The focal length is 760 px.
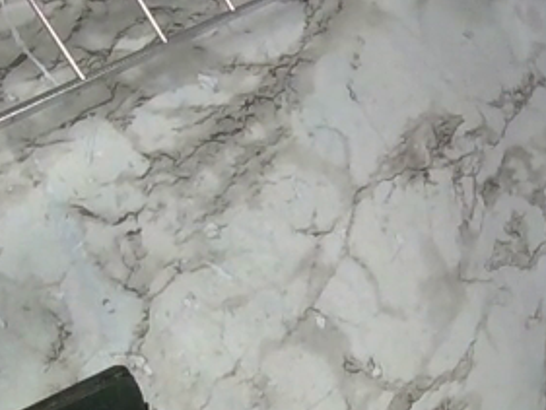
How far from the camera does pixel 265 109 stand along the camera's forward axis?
0.378 m

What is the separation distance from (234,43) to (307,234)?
9.6 cm

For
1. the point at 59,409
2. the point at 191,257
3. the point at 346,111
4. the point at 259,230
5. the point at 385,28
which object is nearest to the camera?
the point at 59,409

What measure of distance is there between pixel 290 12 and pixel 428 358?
0.201m

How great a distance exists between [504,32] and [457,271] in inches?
8.30

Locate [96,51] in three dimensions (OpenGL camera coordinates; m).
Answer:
(-0.068, 0.060, -0.323)

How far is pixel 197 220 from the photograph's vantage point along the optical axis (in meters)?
0.335

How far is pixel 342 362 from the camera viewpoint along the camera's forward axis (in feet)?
1.229

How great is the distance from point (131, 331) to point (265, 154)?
4.42 inches

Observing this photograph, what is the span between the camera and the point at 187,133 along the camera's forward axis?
0.344 meters

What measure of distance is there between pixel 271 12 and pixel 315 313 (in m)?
0.152

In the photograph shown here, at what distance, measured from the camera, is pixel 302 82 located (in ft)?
1.317

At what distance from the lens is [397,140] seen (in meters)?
0.444

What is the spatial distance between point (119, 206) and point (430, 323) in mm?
200

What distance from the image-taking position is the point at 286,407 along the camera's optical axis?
1.128 ft

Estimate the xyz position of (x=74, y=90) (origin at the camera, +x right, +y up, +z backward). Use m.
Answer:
(-0.074, 0.043, -0.311)

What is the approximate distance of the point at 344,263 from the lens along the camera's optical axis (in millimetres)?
391

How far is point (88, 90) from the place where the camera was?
1.039 ft

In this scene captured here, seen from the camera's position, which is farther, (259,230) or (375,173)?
(375,173)

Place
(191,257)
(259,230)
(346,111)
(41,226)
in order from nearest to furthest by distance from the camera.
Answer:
(41,226) → (191,257) → (259,230) → (346,111)

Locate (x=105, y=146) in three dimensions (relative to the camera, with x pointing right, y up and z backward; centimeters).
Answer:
(-6.4, 2.2, -31.5)

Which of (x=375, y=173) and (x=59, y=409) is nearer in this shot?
(x=59, y=409)

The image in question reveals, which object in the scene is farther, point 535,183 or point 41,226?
point 535,183
